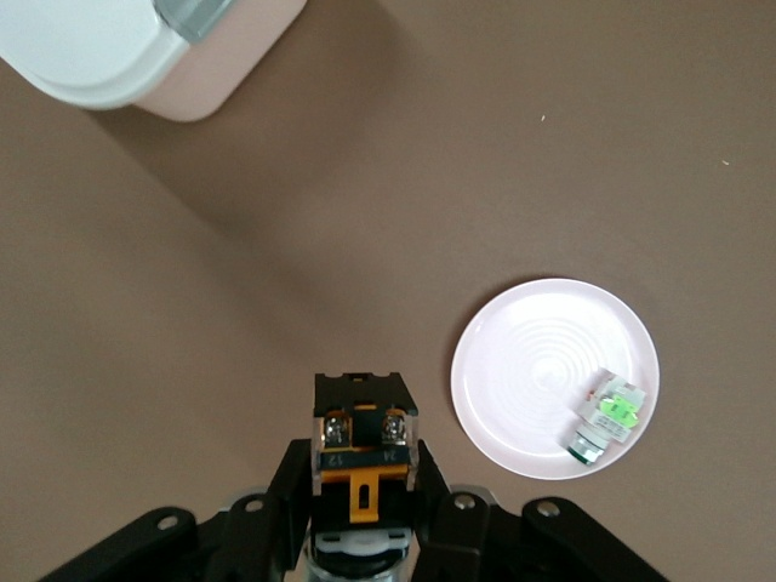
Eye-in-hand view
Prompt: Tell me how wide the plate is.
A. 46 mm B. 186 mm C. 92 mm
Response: B

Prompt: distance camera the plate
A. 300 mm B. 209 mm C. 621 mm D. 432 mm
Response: D

